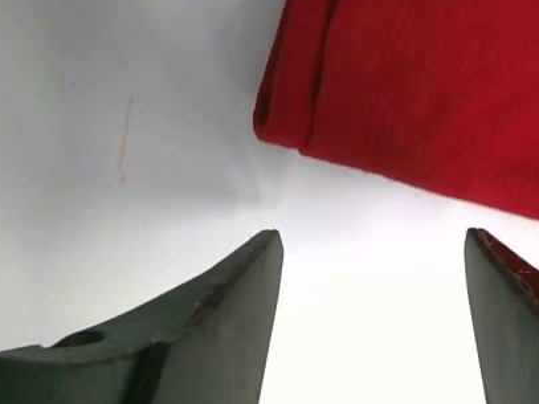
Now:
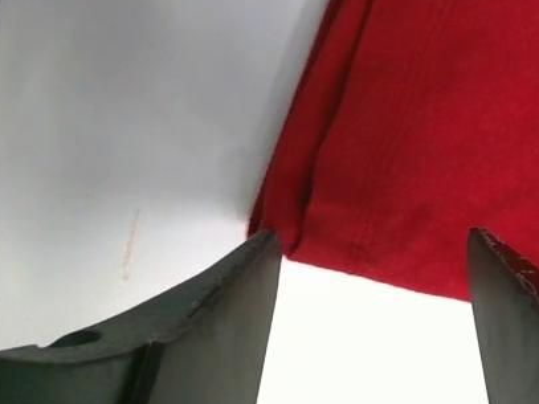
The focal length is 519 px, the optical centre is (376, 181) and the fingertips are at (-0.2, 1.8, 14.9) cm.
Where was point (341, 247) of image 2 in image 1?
[357, 139]
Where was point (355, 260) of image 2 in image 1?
[374, 154]
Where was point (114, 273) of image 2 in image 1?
[110, 176]
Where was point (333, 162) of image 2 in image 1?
[343, 45]
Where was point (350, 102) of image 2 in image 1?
out of view
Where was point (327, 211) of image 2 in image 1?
[340, 99]
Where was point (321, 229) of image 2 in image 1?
[335, 119]
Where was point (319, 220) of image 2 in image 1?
[332, 109]
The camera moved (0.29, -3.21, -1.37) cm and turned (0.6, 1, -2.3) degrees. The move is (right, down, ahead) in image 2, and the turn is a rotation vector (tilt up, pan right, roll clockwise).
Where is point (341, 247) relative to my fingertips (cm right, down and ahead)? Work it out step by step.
Same point in image 1: (357, 139)
Lens distortion: small
Without the rotation = (357, 139) rotated by (-0.6, -1, 2.3) degrees = (350, 144)
Disparity in y = 144 − 247 = -103 px
Pixels from centre = 144 − 181 = -37 px
Depth = (focal length × move down − pixels from centre × move ahead) ÷ disparity = (519 × (-3.21) − (-37) × (-1.37)) ÷ (-103) = (-1665.99 − 50.69) ÷ (-103) = -1716.68 ÷ (-103) = 16.7 cm
Right of the camera = (x − centre x) × depth ÷ focal length = (341 − 376) × 16.7 ÷ 519 = -1.1 cm
Down from the camera = (y − centre y) × depth ÷ focal length = (247 − 181) × 16.7 ÷ 519 = 2.1 cm
From the fingertips = (right, down, depth) − fingertips = (-1.1, 2.1, 16.7) − (-0.2, 1.8, 14.9) = (-0.9, 0.3, 1.8) cm
Would the fingertips close on that exact spot? maybe
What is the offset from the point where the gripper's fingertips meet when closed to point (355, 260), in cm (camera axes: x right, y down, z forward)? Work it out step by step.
Same point in image 1: (374, 154)
Lens distortion: small
Without the rotation = (374, 154) rotated by (-0.6, -1, 2.3) degrees = (366, 159)
Disparity in y = 159 − 260 = -101 px
Pixels from centre = 159 − 181 = -22 px
Depth = (focal length × move down − pixels from centre × move ahead) ÷ disparity = (519 × (-3.21) − (-22) × (-1.37)) ÷ (-101) = (-1665.99 − 30.14) ÷ (-101) = -1696.13 ÷ (-101) = 16.8 cm
Right of the camera = (x − centre x) × depth ÷ focal length = (355 − 376) × 16.8 ÷ 519 = -0.7 cm
Down from the camera = (y − centre y) × depth ÷ focal length = (260 − 181) × 16.8 ÷ 519 = 2.6 cm
From the fingertips = (right, down, depth) − fingertips = (-0.7, 2.6, 16.8) − (-0.2, 1.8, 14.9) = (-0.5, 0.8, 1.9) cm
Would the fingertips close on that exact spot? no
